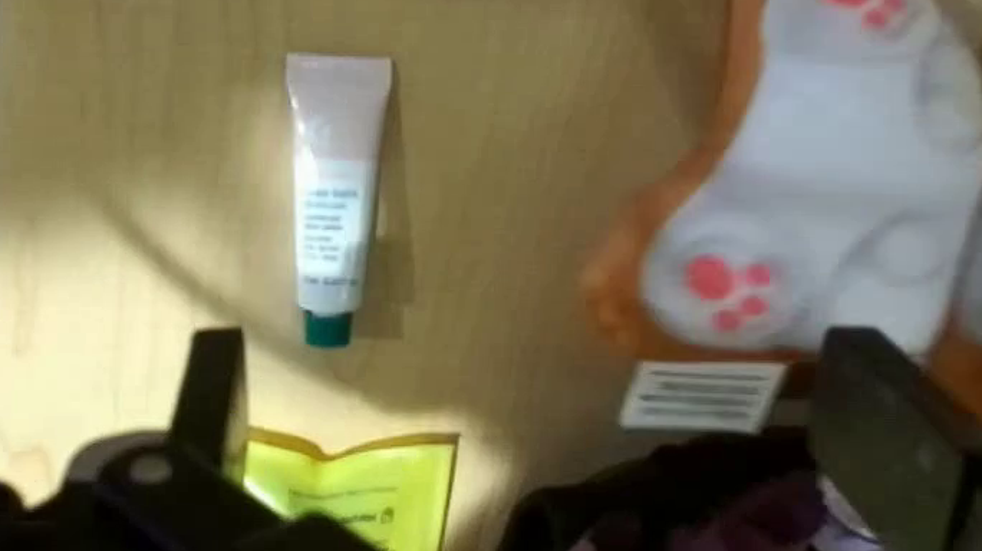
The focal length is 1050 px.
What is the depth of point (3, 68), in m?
0.24
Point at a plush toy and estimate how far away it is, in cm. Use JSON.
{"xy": [850, 164], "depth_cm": 20.7}
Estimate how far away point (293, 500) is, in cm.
26.0
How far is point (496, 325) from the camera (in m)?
0.27
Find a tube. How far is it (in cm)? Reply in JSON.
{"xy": [335, 178], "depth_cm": 25.2}
